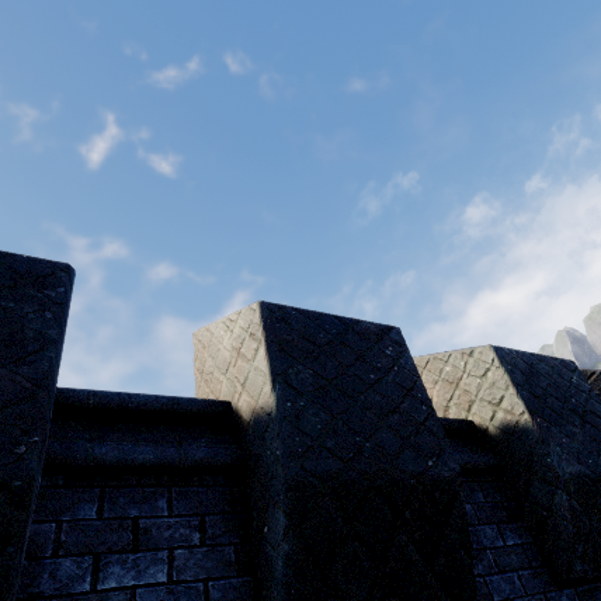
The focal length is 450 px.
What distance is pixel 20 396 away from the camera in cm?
199

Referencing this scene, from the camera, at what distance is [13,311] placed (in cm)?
219

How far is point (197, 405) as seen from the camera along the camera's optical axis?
10.0 ft

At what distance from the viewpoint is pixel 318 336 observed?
3259 millimetres

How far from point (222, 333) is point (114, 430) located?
1.13 metres

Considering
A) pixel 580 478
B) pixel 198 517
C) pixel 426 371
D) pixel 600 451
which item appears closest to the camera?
pixel 198 517

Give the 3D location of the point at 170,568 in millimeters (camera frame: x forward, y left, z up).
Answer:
(2433, 672, -1353)

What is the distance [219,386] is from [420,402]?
4.82 ft

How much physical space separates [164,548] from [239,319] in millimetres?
1473

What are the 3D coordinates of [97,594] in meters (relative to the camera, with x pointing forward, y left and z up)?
(2.21, 0.95, -1.36)

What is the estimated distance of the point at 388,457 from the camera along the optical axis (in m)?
2.94

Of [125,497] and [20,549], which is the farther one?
[125,497]

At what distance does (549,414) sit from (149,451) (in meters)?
3.41

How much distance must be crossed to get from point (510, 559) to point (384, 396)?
164 centimetres

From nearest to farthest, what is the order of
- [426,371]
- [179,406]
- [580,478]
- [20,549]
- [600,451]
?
[20,549] < [179,406] < [580,478] < [600,451] < [426,371]

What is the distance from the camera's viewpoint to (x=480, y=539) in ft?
12.0

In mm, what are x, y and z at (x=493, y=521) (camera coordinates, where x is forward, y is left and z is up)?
(3837, -1484, -1696)

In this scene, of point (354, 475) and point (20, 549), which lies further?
point (354, 475)

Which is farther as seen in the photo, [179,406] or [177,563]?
[179,406]

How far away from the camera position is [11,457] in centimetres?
185

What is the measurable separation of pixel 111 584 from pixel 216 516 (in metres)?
0.63

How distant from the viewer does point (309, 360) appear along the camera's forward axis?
3.08 m

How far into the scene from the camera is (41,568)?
7.03ft
